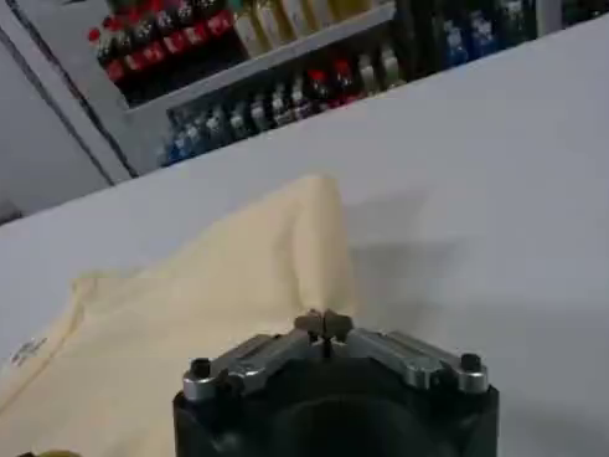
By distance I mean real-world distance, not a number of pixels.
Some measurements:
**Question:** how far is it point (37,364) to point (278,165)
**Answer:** 28.5 centimeters

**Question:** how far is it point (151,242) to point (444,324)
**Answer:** 31.3 centimeters

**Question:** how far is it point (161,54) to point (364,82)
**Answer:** 59.7 centimeters

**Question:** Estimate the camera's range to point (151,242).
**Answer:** 42.6 centimeters

